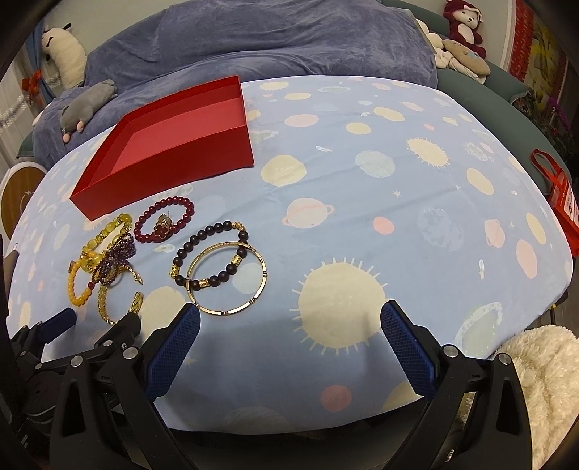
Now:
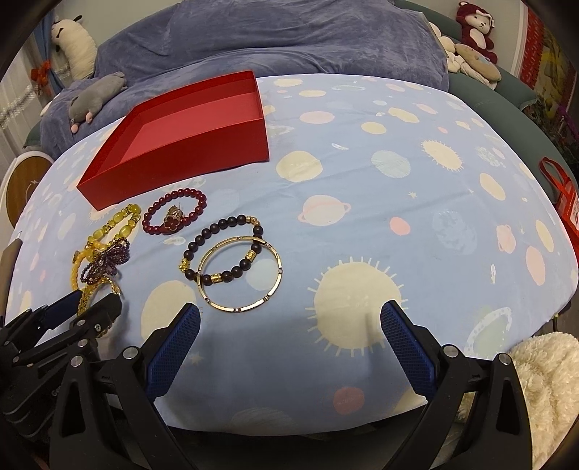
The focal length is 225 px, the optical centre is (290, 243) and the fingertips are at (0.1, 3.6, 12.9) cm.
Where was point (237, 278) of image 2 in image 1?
[224, 282]
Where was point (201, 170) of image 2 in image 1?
[189, 177]
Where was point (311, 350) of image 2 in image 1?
[297, 350]
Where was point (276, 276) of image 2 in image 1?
[261, 279]
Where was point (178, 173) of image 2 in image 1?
[167, 182]
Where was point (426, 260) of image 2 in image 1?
[411, 259]
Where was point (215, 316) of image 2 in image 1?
[205, 319]
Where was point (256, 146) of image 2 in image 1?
[240, 152]
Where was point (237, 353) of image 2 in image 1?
[226, 354]
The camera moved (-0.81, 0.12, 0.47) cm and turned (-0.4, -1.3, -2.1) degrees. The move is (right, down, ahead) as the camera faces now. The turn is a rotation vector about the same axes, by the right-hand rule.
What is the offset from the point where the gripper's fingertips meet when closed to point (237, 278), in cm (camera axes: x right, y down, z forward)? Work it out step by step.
Match in image 1: (224, 282)
Lens distortion: small
With the camera's turn undone = (224, 282) rotated by (0.4, 1.3, 2.1) degrees = (228, 278)
Disparity in x = 228 - 237 = -9 px, too small to triangulate
Depth by eye: about 15.7 cm
Right of the camera = (x - centre x) * depth / focal length = (237 - 290) * 15.7 / 225 = -3.7 cm
Down from the camera = (y - centre y) * depth / focal length = (278 - 243) * 15.7 / 225 = 2.4 cm
From the fingertips = (right, down, depth) - fingertips = (-3.7, 2.4, 15.7) - (0.1, 3.6, 12.9) = (-3.8, -1.2, 2.8) cm
Would closing now pinch that exact spot? no
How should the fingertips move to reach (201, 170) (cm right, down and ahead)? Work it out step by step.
Match in image 1: (189, 177)
Lens distortion: too large to triangulate
Depth by eye: about 21.4 cm
Right of the camera: about -9.4 cm
Down from the camera: about -7.7 cm
From the fingertips = (right, down, depth) - fingertips = (-9.4, -7.7, 21.4) - (0.1, 3.6, 12.9) = (-9.5, -11.3, 8.5) cm
Would closing now pinch that exact spot? no
